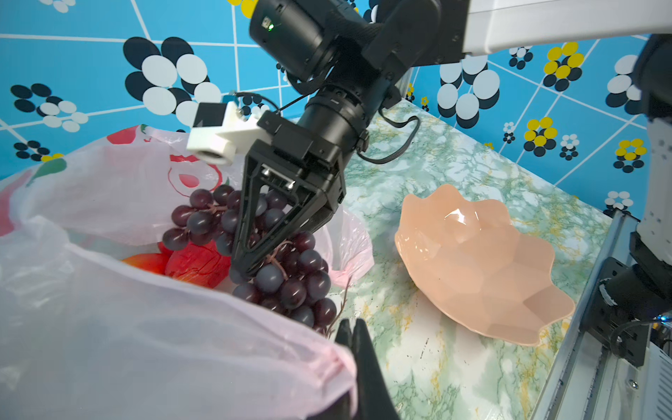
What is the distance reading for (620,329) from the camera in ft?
1.04

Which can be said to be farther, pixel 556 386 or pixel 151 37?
pixel 151 37

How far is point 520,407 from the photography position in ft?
0.91

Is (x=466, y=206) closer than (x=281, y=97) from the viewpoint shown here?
Yes

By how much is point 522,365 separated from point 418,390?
148 mm

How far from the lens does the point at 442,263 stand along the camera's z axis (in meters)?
0.39

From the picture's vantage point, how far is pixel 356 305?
1.111 ft

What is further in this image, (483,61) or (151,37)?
(483,61)

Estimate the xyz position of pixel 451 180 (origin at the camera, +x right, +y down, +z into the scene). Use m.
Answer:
(0.282, -0.068, 0.554)

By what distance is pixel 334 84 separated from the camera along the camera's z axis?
0.628 ft

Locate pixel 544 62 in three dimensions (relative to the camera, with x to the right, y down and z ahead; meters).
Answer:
(0.535, -0.353, 0.554)

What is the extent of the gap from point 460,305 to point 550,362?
131 millimetres

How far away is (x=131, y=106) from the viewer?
49.2cm

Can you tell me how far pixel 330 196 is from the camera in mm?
184

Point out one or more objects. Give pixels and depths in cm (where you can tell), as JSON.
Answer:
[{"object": "peach-pink scalloped bowl", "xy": [481, 262], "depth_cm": 39.2}, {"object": "red fruit", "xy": [197, 262]}]

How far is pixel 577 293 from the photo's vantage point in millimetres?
380

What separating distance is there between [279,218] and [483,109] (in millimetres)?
787

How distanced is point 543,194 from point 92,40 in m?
0.97
